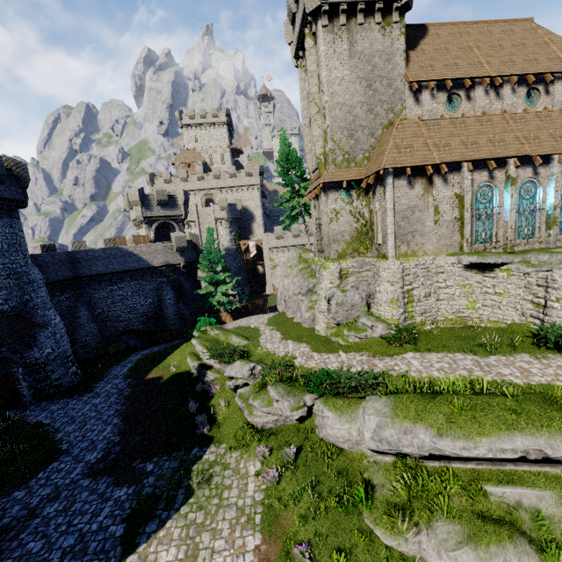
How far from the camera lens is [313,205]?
2458 centimetres

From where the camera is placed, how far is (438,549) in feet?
25.6

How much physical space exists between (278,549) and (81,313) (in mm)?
27712

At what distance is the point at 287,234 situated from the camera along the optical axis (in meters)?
49.5

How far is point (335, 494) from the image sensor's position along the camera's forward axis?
9.88 meters

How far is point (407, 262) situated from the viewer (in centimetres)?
1792

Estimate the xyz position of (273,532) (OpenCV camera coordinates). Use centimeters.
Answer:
(-25, 830, 927)

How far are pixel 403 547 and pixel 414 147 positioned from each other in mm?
19084

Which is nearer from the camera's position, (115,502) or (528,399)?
(528,399)

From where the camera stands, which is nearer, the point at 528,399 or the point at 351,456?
the point at 528,399

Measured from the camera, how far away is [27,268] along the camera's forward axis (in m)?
20.9

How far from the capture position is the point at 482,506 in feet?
25.7

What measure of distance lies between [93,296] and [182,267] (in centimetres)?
930

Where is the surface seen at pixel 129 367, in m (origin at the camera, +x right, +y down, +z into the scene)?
(-13.12, 7.49, 24.34)

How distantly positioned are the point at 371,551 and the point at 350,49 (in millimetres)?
25809

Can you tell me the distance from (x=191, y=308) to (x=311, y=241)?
25.3 m

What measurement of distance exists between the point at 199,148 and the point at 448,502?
2754 inches

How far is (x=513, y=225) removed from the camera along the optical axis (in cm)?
1809

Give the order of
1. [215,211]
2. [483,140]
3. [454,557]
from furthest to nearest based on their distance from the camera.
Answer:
[215,211]
[483,140]
[454,557]

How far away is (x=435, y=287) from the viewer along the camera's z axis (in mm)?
18078

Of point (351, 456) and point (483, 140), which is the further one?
point (483, 140)

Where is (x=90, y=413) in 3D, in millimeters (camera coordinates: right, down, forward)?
(-12136, 8436, 17938)

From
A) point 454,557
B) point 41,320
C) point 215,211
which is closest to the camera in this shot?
point 454,557
